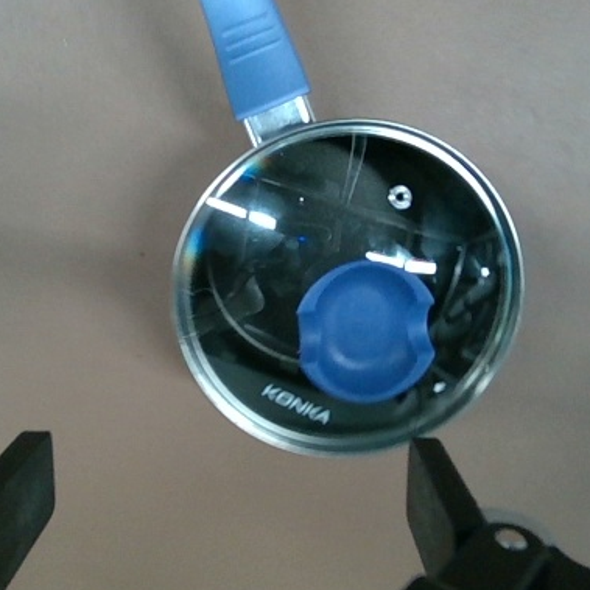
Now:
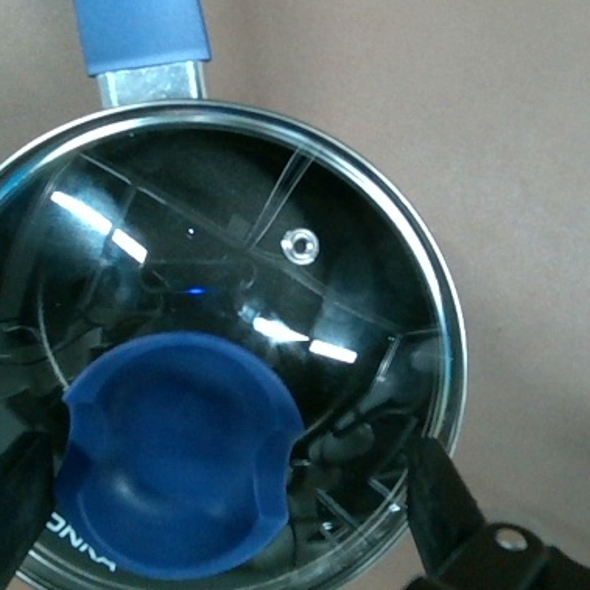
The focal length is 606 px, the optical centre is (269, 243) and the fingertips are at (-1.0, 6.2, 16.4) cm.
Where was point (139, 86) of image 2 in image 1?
[271, 120]
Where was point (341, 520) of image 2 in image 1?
[447, 381]
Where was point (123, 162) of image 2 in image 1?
[269, 171]
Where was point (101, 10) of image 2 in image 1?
[242, 81]
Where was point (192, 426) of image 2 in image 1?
[369, 313]
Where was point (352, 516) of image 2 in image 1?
[454, 376]
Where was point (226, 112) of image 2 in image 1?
[333, 125]
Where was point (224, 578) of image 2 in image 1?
[395, 411]
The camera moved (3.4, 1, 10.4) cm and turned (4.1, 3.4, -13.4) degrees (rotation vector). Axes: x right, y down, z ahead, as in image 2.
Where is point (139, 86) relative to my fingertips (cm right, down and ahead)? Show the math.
Same point in image 1: (271, 120)
Lens distortion: small
With the camera's turn undone = (271, 120) rotated by (-4.1, -3.4, 13.4) degrees = (259, 164)
Disparity in x = 259 - 139 = 120 px
Pixels from centre = 259 - 269 = -10 px
Depth = (focal length * move right - pixels from centre * move ahead) / disparity = (606 * 3.4 - (-10) * 10.4) / 120 = (2060.4 - (-104)) / 120 = 2164.4 / 120 = 18.0 cm
Right of the camera = (x - centre x) * depth / focal length = (139 - 269) * 18.0 / 606 = -3.9 cm
Down from the camera = (y - centre y) * depth / focal length = (86 - 243) * 18.0 / 606 = -4.7 cm
From the fingertips = (right, down, depth) - fingertips = (-3.9, -4.7, 18.0) - (-1.0, 6.2, 16.4) = (-2.9, -10.9, 1.6) cm
Would closing now pinch that exact spot? no
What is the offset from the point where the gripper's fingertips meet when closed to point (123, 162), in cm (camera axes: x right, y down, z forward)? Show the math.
Same point in image 1: (269, 171)
Lens distortion: small
With the camera's turn undone = (269, 171) rotated by (-4.1, -3.4, 13.4) degrees = (245, 212)
Disparity in x = 245 - 123 = 122 px
Pixels from centre = 245 - 269 = -24 px
Depth = (focal length * move right - pixels from centre * move ahead) / disparity = (606 * 3.4 - (-24) * 10.4) / 122 = (2060.4 - (-249.6)) / 122 = 2310 / 122 = 18.9 cm
Right of the camera = (x - centre x) * depth / focal length = (123 - 269) * 18.9 / 606 = -4.6 cm
Down from the camera = (y - centre y) * depth / focal length = (162 - 243) * 18.9 / 606 = -2.5 cm
From the fingertips = (right, down, depth) - fingertips = (-4.6, -2.5, 18.9) - (-1.0, 6.2, 16.4) = (-3.6, -8.7, 2.5) cm
Would closing now pinch that exact spot? no
